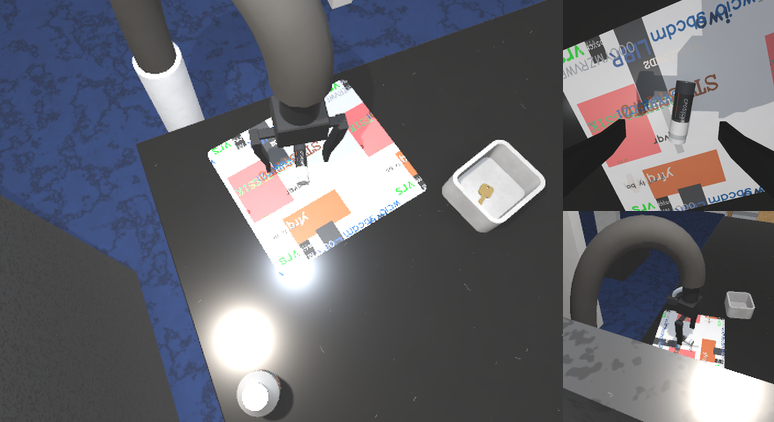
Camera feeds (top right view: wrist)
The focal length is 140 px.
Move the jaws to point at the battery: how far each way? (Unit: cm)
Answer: Right 1.0 centimetres; up 1.2 centimetres.
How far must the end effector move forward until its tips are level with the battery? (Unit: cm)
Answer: 1.9 centimetres.
